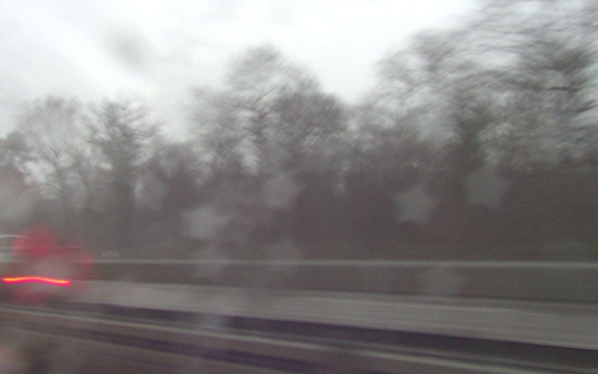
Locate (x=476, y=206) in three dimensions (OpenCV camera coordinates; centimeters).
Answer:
(896, 103, 3035)

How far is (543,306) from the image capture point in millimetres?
3052

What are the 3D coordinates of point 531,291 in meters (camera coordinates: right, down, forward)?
(1.19, 0.53, 3.06)

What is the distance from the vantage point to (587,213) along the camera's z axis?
3062 cm

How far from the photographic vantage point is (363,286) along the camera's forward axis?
3647 millimetres

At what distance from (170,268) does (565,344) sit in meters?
2.90

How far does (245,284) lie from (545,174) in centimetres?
2793

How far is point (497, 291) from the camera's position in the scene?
3168mm

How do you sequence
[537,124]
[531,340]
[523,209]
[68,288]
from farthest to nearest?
[523,209]
[537,124]
[68,288]
[531,340]

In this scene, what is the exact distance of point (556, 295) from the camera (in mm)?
2975

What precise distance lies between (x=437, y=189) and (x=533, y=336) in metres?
28.6

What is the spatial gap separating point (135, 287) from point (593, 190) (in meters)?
30.2

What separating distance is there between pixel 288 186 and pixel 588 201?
57.7 ft

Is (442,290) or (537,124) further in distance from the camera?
(537,124)

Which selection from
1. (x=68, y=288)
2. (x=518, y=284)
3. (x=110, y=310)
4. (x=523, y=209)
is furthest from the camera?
(x=523, y=209)

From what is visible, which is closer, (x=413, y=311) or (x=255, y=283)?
(x=413, y=311)

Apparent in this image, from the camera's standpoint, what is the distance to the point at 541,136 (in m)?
30.0

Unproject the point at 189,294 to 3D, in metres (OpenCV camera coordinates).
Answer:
(-0.88, 0.84, 4.50)

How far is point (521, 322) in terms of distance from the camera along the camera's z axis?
3.27m

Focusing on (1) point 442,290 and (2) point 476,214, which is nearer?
(1) point 442,290

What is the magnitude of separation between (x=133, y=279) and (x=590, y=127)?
2796 cm

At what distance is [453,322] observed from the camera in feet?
11.3

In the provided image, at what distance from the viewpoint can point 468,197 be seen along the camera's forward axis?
99.7 ft
